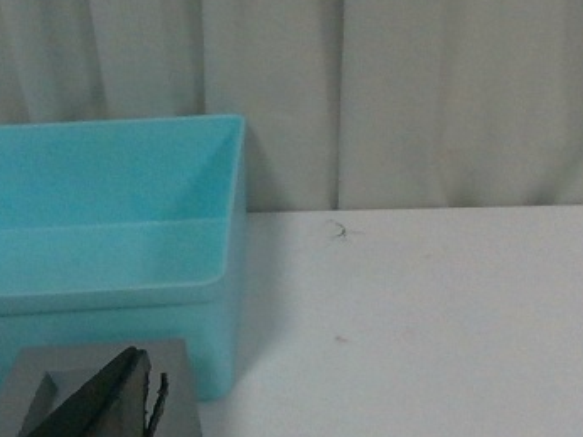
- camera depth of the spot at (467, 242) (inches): 22.8
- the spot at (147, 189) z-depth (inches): 23.8
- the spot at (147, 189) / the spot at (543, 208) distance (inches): 14.4
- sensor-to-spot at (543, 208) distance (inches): 24.3
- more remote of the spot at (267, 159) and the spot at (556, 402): spot at (267, 159)
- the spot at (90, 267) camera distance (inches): 22.3
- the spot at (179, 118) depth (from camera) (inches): 22.5
